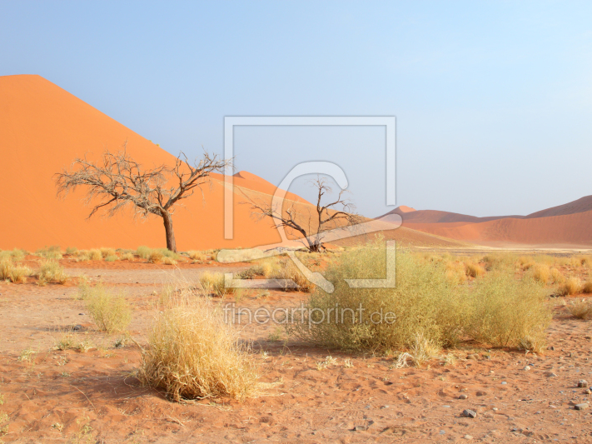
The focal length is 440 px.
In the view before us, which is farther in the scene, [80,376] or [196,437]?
[80,376]

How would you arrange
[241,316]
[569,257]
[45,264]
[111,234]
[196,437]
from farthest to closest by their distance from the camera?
1. [111,234]
2. [569,257]
3. [45,264]
4. [241,316]
5. [196,437]

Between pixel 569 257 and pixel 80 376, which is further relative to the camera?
pixel 569 257

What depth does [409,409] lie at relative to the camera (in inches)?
162

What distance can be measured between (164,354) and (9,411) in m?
1.31

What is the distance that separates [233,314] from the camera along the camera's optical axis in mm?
9100

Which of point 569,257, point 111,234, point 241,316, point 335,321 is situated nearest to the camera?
point 335,321

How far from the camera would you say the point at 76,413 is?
3.83 metres

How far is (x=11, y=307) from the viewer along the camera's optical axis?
31.4 feet

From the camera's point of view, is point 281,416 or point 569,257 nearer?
point 281,416

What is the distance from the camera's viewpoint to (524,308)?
631 cm

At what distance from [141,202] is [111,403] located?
19097 millimetres

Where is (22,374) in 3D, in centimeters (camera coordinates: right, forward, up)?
(-292, 477, -163)

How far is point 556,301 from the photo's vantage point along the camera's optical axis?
36.2 feet

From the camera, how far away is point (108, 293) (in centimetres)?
860

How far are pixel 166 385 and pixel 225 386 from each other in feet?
1.99

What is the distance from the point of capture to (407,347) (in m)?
6.21

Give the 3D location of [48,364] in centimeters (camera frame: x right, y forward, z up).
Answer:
(-291, 524, -168)

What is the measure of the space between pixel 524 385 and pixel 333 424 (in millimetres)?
2375

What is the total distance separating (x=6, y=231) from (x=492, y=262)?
97.0 feet

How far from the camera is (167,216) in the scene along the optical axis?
23100mm

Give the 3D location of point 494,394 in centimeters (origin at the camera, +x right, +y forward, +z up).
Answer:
(205, 447, -179)

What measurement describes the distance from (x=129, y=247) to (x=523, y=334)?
31.8m
